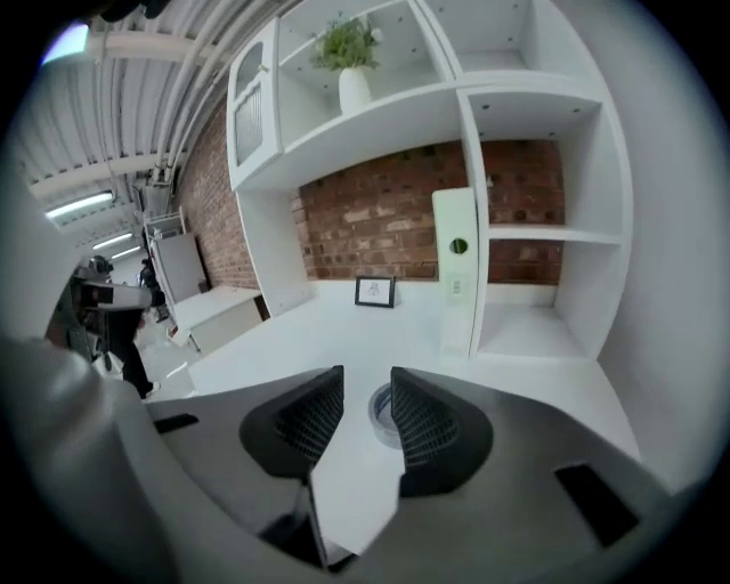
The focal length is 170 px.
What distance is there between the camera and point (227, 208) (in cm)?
113.9

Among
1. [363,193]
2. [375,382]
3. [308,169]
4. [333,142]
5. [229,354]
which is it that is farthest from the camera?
[363,193]

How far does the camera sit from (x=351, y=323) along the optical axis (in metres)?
0.549

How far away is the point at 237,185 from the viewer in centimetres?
45.9

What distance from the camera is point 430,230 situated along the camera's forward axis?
0.567 m

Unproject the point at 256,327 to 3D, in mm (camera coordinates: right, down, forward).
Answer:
(-432, 166, 602)

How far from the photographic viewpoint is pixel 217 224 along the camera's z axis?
4.331 ft

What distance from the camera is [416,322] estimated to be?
19.60 inches

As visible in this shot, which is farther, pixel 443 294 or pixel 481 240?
pixel 443 294

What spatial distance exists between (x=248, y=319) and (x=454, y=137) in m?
1.446

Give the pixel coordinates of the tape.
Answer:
[378, 412]

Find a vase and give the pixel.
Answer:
(355, 91)

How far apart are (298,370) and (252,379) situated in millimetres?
121

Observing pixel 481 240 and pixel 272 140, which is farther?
pixel 272 140

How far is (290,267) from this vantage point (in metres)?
0.739

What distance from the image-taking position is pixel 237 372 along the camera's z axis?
36.7 centimetres

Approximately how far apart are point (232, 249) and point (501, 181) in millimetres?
1850

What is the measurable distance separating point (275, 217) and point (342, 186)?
0.310 metres

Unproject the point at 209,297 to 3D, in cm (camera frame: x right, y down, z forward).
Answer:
(-148.6, 10.8, 130.3)
